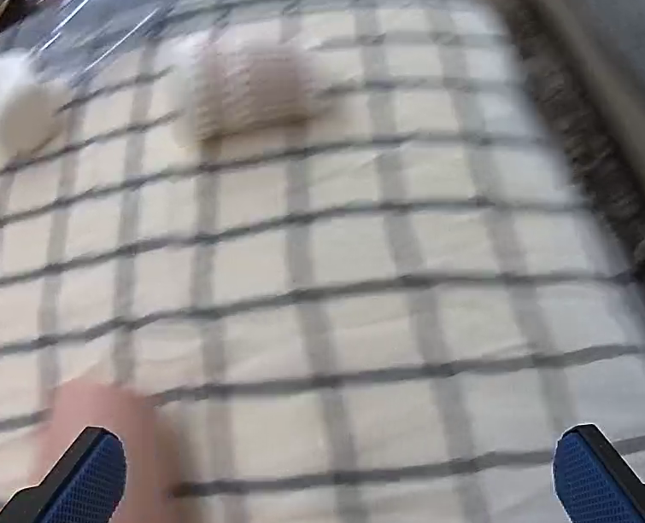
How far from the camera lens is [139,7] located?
1.304ft

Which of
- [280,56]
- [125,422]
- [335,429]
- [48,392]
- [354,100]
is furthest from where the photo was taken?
[354,100]

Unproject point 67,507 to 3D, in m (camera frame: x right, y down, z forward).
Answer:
(-0.047, 0.044, 0.081)

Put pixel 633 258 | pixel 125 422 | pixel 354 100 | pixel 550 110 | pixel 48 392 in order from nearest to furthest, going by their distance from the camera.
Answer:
pixel 125 422, pixel 48 392, pixel 354 100, pixel 633 258, pixel 550 110

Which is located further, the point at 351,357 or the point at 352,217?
the point at 352,217

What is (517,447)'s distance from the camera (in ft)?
0.785

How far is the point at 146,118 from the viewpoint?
0.384 meters

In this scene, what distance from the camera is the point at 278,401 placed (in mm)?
272

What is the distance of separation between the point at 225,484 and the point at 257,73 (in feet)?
0.795

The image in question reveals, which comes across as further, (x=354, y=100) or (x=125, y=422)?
(x=354, y=100)

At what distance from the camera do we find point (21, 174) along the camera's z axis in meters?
0.373

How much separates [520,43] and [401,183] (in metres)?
0.986

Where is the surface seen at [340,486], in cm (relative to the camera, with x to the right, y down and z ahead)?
(0.9, 11.3, 24.7)

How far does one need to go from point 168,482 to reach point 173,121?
258 mm

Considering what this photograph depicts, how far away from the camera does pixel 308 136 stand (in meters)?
0.357

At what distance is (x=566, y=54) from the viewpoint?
106.9cm

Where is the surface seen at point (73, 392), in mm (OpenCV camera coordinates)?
(-119, 62, 227)

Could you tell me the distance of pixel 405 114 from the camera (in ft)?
1.174

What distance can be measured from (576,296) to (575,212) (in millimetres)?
63

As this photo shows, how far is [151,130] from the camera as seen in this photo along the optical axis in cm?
37.7

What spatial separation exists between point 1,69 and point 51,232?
0.149 m

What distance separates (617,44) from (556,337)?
62.5cm

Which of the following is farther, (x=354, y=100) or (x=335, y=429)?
(x=354, y=100)
